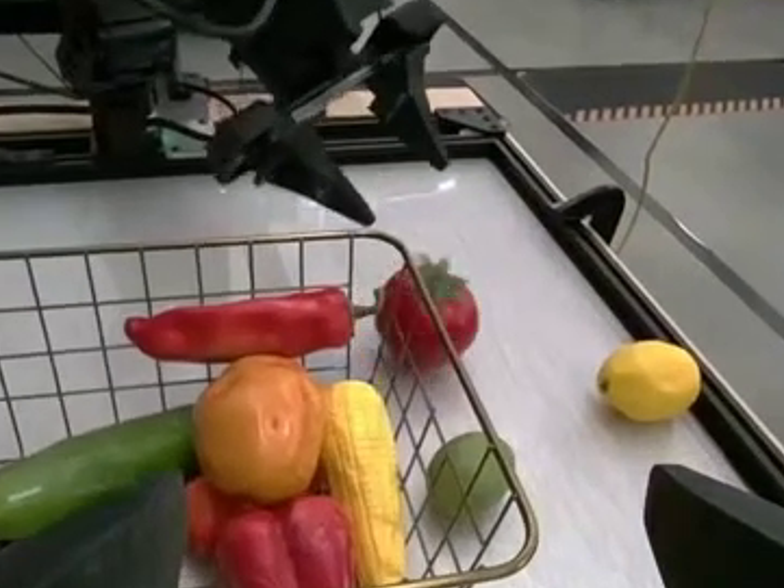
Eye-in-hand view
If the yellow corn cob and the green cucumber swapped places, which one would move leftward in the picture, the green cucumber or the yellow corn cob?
the yellow corn cob
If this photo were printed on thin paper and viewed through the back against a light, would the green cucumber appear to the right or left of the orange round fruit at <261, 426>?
right
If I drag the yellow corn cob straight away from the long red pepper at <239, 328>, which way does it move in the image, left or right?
right
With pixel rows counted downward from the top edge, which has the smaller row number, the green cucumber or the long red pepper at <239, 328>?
the long red pepper
